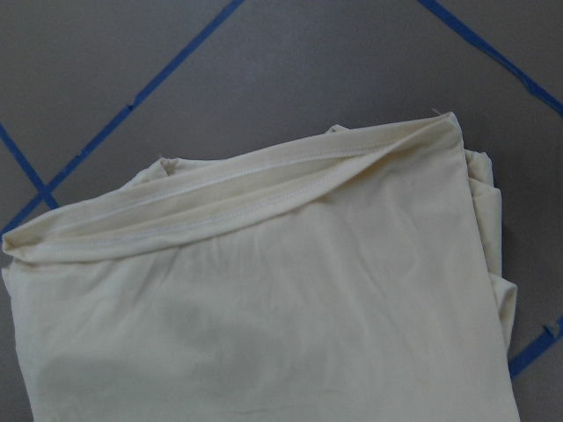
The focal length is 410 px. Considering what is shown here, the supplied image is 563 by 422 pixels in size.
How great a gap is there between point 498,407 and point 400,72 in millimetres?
275

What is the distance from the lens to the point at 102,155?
1.350 feet

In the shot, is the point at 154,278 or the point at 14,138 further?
the point at 14,138

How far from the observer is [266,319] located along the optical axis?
0.348 metres

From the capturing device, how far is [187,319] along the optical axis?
0.364m

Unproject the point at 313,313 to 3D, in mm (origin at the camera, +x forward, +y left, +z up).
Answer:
(342, -26, -87)

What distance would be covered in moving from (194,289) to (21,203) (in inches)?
8.54

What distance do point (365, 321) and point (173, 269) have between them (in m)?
0.177

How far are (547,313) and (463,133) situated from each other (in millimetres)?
154

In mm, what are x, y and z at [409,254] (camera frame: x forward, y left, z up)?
(328, -102, -36)

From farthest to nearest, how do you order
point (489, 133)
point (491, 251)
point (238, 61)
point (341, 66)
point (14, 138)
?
point (14, 138)
point (238, 61)
point (341, 66)
point (489, 133)
point (491, 251)

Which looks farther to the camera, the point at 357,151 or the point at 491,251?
the point at 357,151

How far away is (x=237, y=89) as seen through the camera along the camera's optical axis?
0.391 m

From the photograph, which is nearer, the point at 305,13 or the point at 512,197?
the point at 512,197

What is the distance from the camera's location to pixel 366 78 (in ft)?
1.195

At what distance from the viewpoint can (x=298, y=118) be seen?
373 millimetres

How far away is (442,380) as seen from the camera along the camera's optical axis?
12.03 inches

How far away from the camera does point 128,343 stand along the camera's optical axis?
373mm

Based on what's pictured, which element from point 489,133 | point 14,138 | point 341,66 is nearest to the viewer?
point 489,133

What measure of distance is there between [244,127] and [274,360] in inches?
8.25

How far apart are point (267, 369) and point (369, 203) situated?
0.536 ft

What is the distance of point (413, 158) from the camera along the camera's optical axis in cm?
33.5

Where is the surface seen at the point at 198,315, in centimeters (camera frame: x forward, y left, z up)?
(36.2, 7.5, -9.4)
